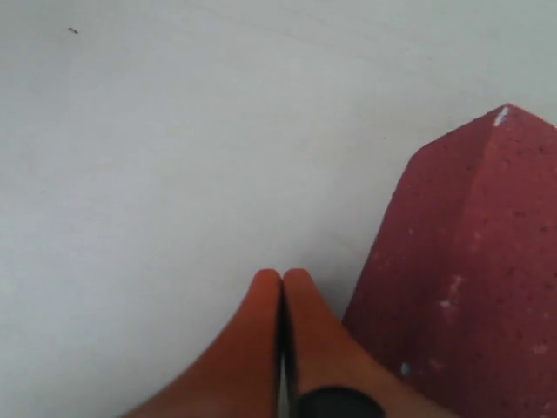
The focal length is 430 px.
Depth of the spot at pixel 224,187 from the viewer?
The camera sees the spot at pixel 224,187 at a depth of 15.3 centimetres.
Does the camera see the spot at pixel 252,68 from a shorter distance than the spot at pixel 507,18? (Y/N)
Y
What distance is the spot at pixel 329,120 from the camera at?
In camera coordinates, the spot at pixel 329,120 has a depth of 16.9 centimetres.
